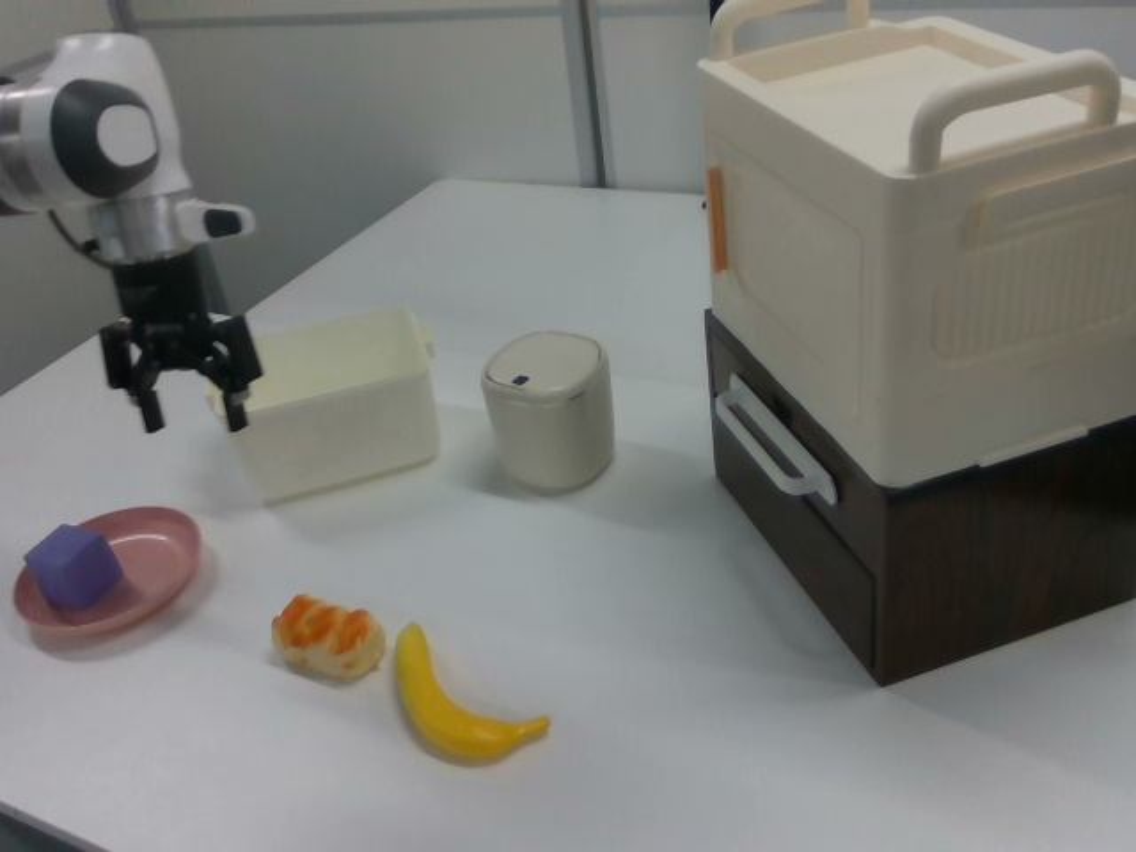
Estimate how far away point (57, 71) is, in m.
0.828
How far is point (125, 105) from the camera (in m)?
0.836
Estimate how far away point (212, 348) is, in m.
0.987
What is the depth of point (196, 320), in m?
0.955
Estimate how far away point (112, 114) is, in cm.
82.2
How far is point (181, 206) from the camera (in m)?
0.922
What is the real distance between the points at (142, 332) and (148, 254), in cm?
8.3
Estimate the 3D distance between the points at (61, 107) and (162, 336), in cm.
23.4
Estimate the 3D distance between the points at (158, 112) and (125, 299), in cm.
16.1
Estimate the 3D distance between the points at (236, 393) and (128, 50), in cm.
29.9
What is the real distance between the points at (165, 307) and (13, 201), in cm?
15.1
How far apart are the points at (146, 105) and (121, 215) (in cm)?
9.3
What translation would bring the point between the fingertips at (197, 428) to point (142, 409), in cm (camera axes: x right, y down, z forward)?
-5.0, -1.8, -0.3
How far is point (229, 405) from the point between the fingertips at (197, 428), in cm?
5.6
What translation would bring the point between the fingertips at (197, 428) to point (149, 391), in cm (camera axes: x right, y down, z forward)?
-4.6, -3.5, 0.4
